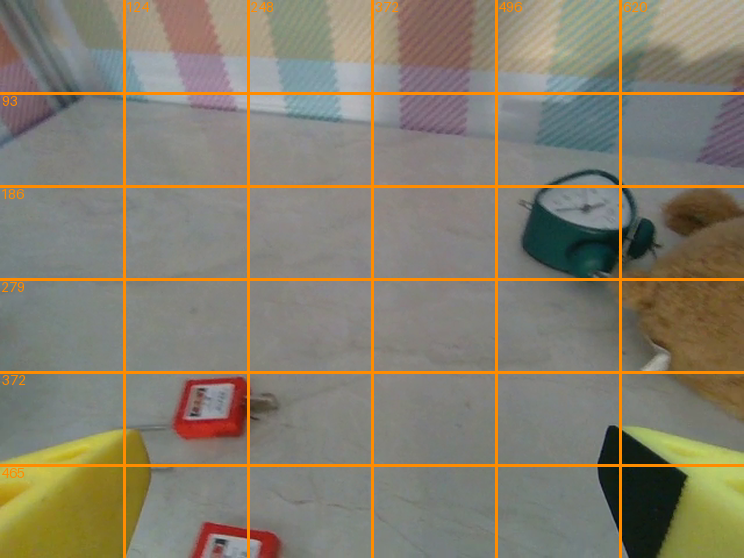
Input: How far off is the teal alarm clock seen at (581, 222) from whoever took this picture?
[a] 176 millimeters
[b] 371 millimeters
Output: [b]
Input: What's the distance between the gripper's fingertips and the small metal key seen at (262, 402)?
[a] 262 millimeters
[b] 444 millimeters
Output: [a]
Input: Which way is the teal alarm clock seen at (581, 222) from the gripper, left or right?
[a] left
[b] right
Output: [b]
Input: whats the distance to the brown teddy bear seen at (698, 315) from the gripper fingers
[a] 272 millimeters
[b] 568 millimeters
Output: [a]
